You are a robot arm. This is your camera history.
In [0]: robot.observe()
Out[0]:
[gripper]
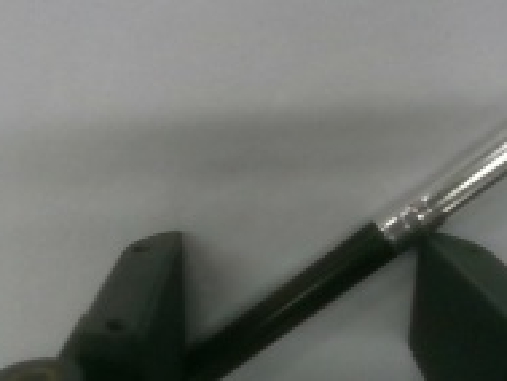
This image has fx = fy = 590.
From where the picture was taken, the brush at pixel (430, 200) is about 4.6 inches away.
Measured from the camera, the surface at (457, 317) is 3.2 inches away.
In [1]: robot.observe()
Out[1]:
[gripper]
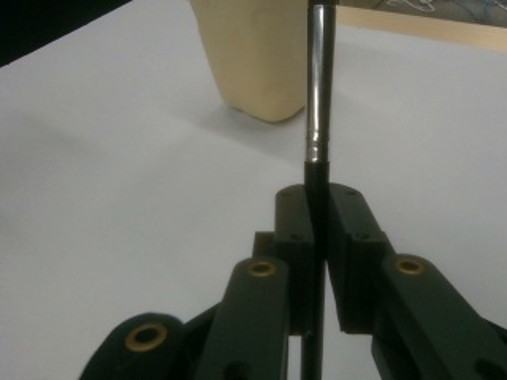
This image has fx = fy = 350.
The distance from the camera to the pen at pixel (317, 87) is 3.1 inches.
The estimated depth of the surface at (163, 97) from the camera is 14.4 inches.
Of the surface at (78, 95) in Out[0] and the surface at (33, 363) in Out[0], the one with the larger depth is the surface at (78, 95) in Out[0].
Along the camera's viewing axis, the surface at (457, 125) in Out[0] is 4.5 inches out.
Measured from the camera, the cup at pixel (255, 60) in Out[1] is 9.9 inches away.
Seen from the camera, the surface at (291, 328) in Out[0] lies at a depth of 4.7 inches.
